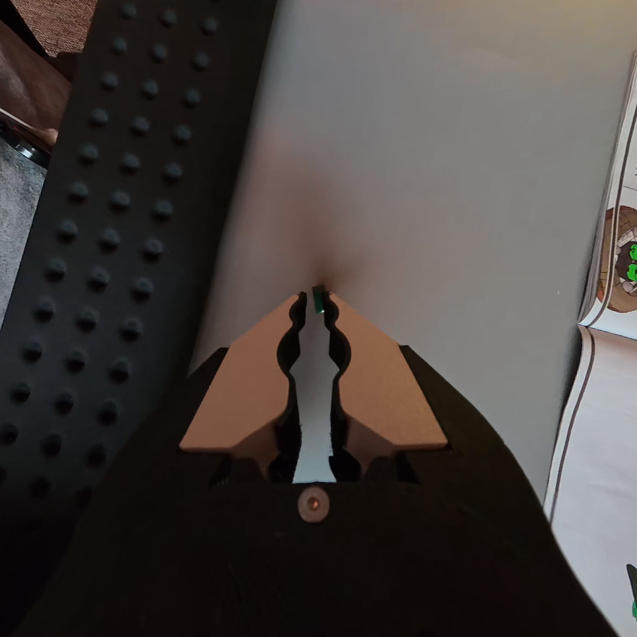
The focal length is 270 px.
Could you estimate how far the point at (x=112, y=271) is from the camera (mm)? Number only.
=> 142
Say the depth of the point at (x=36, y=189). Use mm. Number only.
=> 172
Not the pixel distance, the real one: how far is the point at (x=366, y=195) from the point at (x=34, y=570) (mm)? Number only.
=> 271
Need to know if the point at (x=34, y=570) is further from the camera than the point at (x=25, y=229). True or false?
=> False.
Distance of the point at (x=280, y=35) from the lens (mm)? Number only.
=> 176
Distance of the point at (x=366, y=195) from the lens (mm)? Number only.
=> 173
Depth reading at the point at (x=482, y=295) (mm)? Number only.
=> 174
